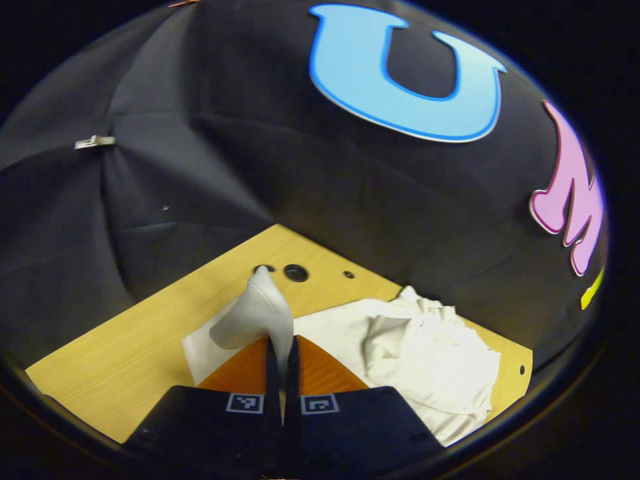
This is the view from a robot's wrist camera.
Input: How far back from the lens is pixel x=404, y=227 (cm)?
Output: about 25.1 centimetres
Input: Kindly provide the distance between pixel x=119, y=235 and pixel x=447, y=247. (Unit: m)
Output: about 0.504 metres
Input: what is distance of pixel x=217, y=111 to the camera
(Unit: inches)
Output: about 8.9 inches
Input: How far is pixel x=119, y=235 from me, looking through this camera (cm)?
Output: about 24.6 centimetres
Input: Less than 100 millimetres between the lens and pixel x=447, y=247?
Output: no
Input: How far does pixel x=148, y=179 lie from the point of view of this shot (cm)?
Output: about 24.6 centimetres
